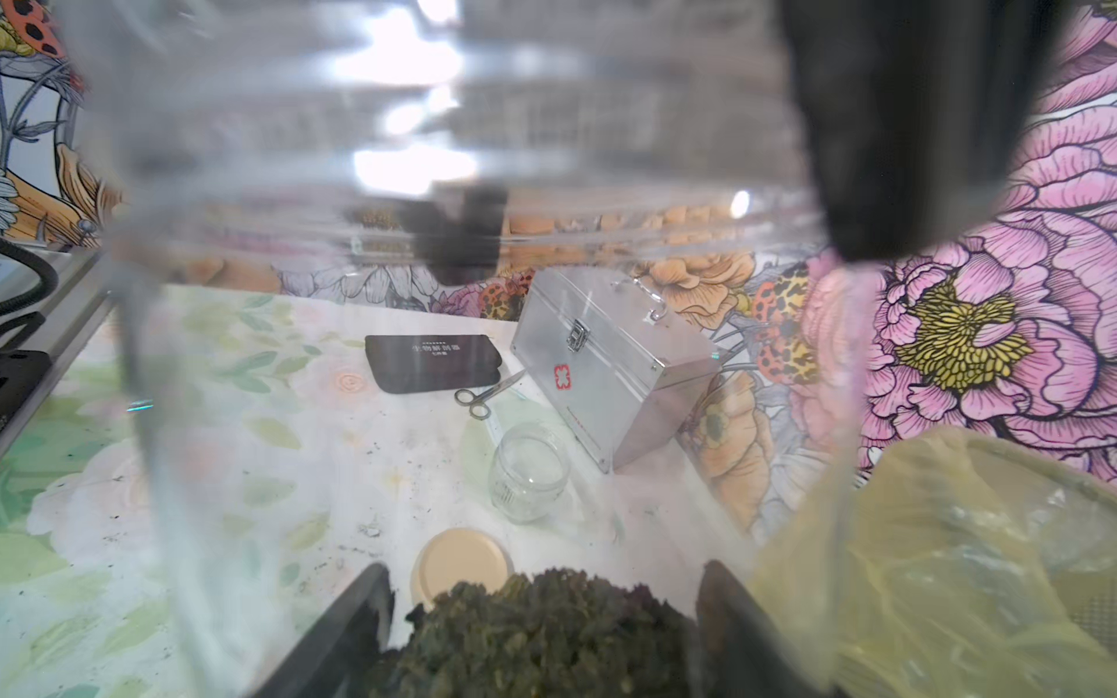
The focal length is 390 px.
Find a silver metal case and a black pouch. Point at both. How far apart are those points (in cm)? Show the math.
Silver metal case: at (610, 362), depth ≈ 49.9 cm
Black pouch: at (433, 362), depth ≈ 53.6 cm
Offset across the image ≈ 23.7 cm
Depth offset = 53.6 - 49.9 = 3.7 cm
Distance = √(offset across the image² + depth offset²) = √(23.7² + 3.7²) = 24.0 cm
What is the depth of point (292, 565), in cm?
29.5
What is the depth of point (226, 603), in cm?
26.6
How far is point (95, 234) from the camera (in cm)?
48.8
